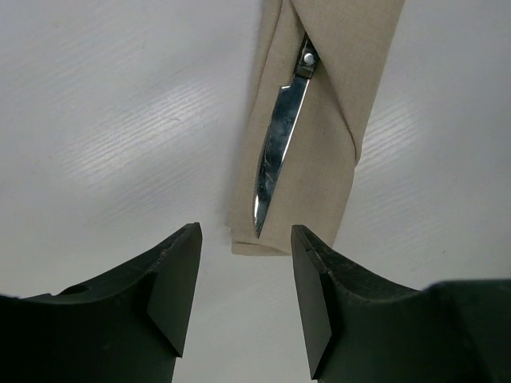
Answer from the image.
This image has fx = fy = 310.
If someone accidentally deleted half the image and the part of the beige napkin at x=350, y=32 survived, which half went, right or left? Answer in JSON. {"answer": "left"}
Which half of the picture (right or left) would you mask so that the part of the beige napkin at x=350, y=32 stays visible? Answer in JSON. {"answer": "left"}
